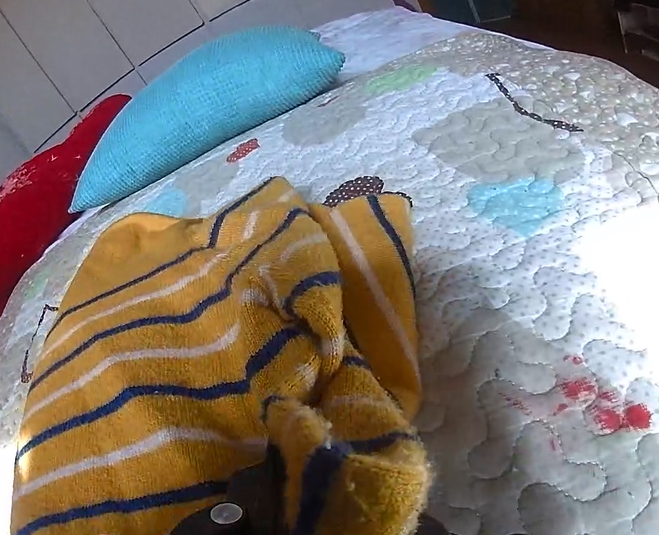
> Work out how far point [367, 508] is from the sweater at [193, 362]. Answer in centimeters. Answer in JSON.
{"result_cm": 8.8}
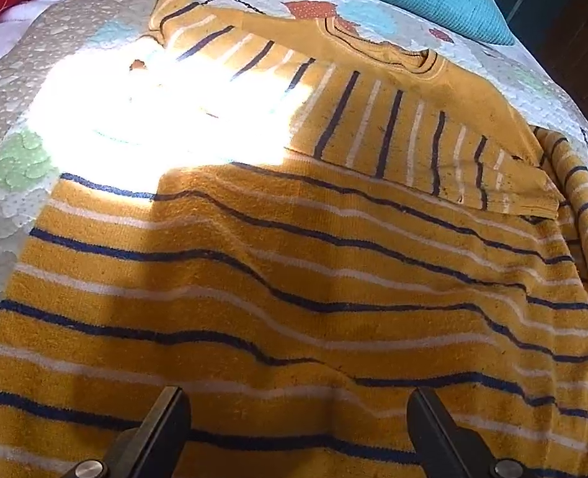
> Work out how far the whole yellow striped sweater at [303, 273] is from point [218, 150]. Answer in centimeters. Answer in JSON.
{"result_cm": 10.0}
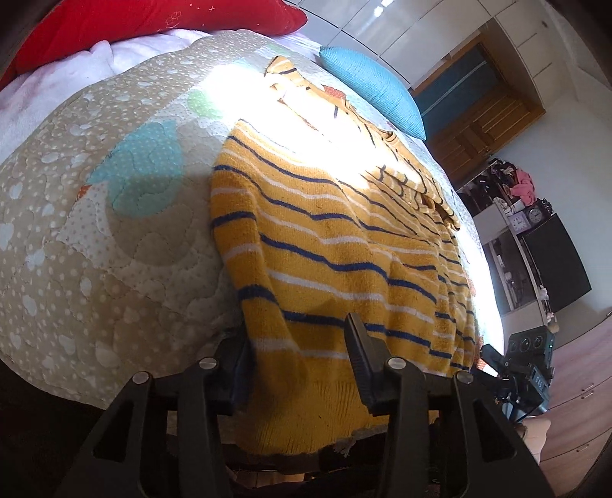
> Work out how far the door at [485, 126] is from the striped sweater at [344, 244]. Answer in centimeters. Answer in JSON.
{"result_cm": 324.2}
